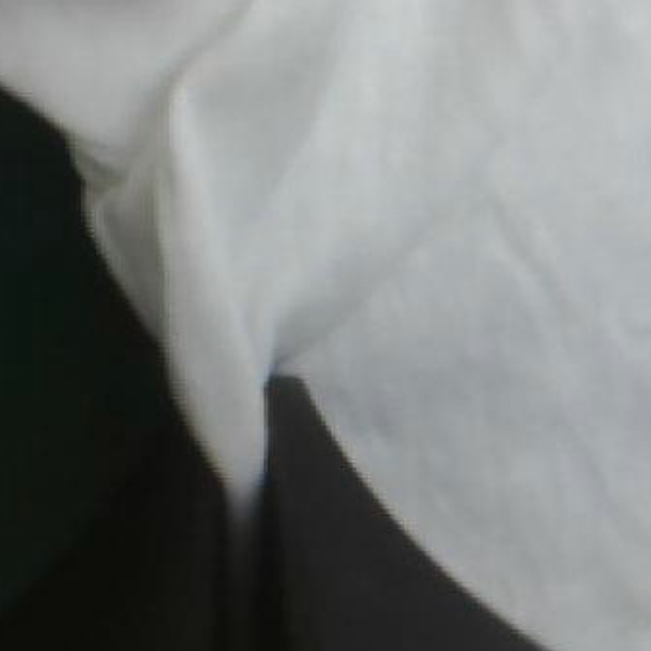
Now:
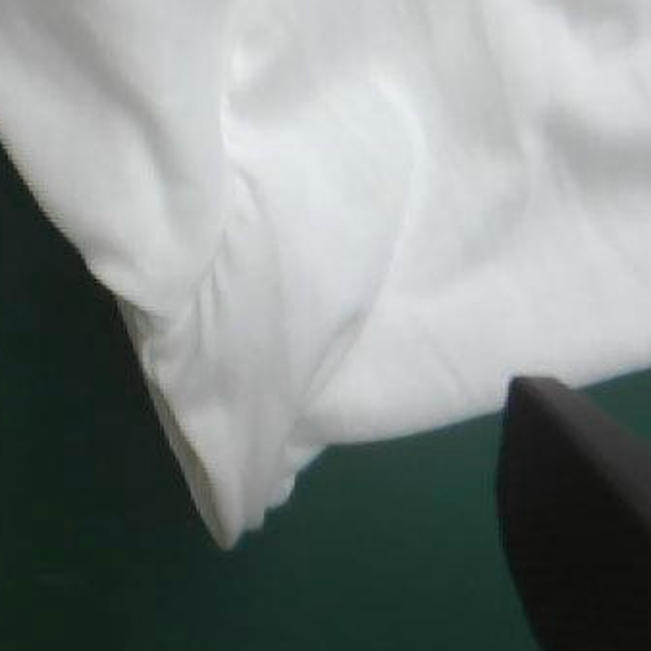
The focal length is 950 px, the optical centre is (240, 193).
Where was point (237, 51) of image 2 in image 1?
out of view
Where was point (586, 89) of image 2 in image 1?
out of view
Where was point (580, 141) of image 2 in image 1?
out of view
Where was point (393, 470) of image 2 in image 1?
out of view
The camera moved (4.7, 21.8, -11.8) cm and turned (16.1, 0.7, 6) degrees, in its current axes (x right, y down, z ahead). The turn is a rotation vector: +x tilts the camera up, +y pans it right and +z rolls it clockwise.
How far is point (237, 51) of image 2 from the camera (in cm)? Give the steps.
Same point in image 1: out of view, so can't triangulate
Depth ~ 19.8 cm
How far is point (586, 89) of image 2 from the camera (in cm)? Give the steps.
Same point in image 1: out of view, so can't triangulate
Depth ~ 22.9 cm
